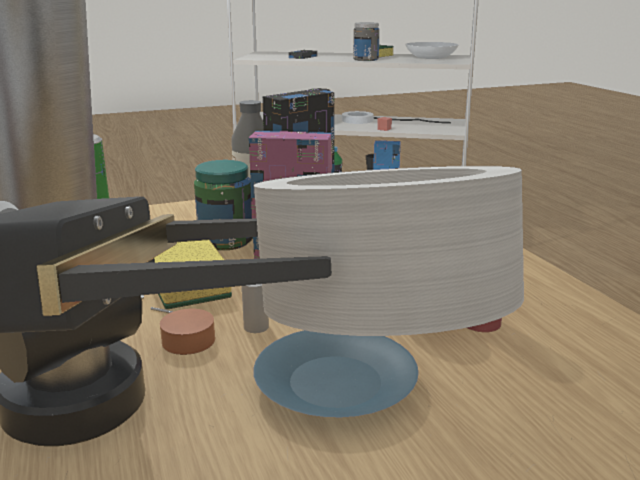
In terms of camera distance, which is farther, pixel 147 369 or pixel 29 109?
pixel 147 369

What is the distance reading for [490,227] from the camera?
22.0cm

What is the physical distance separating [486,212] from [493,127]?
4.582 meters

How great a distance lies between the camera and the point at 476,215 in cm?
21.6

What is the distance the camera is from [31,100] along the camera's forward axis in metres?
0.417

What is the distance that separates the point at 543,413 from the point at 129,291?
1.420ft

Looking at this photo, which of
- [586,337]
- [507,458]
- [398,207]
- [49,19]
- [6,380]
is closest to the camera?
[398,207]

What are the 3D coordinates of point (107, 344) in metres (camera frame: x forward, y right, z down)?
(0.531, -0.168, 0.083)

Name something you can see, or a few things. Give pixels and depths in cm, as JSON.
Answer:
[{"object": "jar", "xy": [223, 196], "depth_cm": 83.5}, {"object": "cylinder", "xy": [254, 309], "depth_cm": 65.7}]

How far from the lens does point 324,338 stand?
0.630m

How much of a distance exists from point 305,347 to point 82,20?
1.108 ft

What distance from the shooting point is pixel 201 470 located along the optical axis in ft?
1.582

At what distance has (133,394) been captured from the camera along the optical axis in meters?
0.534

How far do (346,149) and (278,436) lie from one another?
358.5 centimetres

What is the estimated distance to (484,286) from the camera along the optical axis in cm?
22.0

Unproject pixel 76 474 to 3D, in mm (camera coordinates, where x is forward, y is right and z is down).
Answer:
(479, -174, 168)

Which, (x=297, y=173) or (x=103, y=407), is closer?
(x=103, y=407)

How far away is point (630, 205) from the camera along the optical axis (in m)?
3.031
